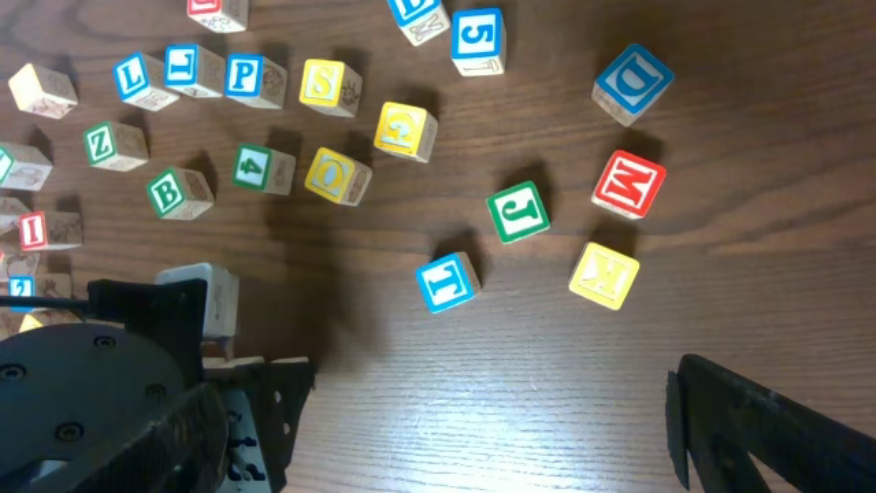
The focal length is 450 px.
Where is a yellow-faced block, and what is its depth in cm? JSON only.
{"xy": [607, 269], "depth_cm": 25.0}
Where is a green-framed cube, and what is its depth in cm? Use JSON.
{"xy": [515, 206], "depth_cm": 26.4}
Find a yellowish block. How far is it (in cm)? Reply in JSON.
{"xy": [338, 175], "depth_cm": 29.5}
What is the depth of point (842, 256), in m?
0.244
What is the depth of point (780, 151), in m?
0.252
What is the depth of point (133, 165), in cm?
37.4
